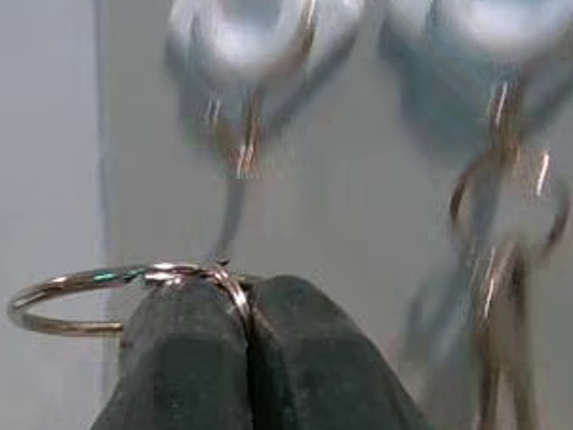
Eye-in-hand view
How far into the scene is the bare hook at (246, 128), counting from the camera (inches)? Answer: In camera coordinates, the bare hook at (246, 128) has a depth of 8.0in.
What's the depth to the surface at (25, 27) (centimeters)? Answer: The surface at (25, 27) appears at a camera distance of 24.1cm.
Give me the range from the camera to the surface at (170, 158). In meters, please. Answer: The distance between the lens and the surface at (170, 158) is 0.216m.
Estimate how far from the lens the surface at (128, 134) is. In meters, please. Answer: The depth of the surface at (128, 134) is 0.223m.
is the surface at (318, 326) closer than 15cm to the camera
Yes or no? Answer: Yes.
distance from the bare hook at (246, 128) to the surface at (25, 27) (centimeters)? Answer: The bare hook at (246, 128) and the surface at (25, 27) sit about 9.0cm from each other.
